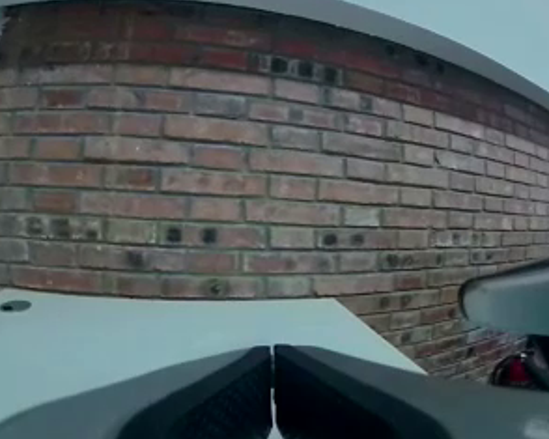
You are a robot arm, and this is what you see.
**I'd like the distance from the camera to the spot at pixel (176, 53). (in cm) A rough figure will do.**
56 cm

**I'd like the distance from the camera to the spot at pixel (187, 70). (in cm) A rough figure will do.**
57 cm

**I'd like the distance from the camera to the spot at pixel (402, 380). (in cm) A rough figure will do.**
8 cm

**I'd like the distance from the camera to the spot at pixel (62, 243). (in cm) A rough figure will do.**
53 cm

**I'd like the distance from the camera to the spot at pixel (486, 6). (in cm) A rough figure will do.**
60 cm

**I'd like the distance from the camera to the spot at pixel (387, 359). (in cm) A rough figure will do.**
41 cm

